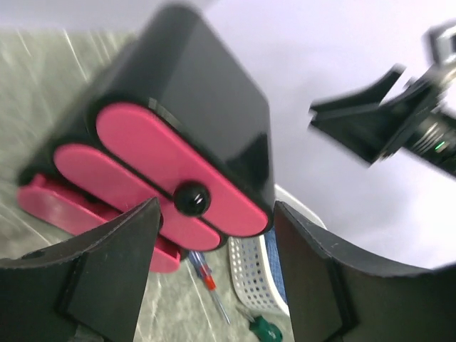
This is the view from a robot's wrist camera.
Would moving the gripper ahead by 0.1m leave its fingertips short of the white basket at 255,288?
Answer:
No
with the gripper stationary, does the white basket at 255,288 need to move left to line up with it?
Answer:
Yes
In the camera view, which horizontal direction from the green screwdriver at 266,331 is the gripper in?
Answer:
Left
